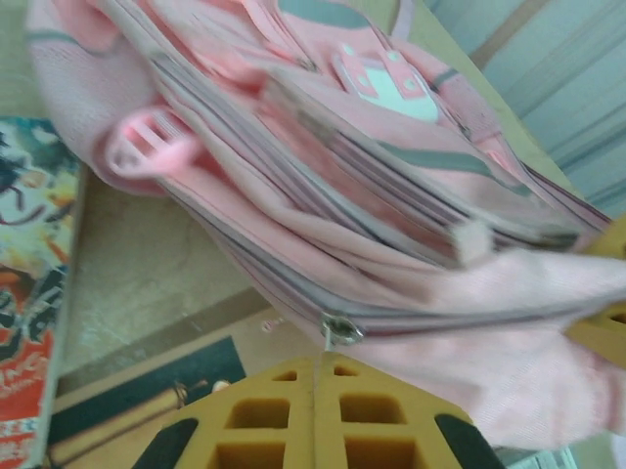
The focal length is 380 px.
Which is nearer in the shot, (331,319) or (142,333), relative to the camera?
(331,319)

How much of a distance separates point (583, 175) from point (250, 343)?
1.969 ft

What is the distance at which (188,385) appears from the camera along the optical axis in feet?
0.740

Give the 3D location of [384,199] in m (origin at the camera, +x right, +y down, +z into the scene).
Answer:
(0.028, -0.012, 0.143)

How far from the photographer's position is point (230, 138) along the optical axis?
14.6 centimetres

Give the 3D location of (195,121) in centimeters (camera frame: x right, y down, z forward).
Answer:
(-4.5, -4.3, 14.9)

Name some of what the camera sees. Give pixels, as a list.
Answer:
- metal zip slider [338, 330]

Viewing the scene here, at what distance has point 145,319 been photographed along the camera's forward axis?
0.247m

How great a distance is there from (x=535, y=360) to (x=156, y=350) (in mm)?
211

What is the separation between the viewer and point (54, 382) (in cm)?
19.1

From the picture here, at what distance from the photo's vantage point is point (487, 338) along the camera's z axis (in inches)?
4.79

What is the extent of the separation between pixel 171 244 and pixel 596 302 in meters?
0.245

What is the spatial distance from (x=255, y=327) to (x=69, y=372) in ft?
0.363

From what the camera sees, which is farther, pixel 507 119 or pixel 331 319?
pixel 507 119

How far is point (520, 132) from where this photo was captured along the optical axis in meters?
0.542

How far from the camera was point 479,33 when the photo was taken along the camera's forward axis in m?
0.608

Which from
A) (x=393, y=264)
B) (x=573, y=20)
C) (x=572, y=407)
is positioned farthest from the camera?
(x=573, y=20)

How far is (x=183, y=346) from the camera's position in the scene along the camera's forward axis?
23.2cm
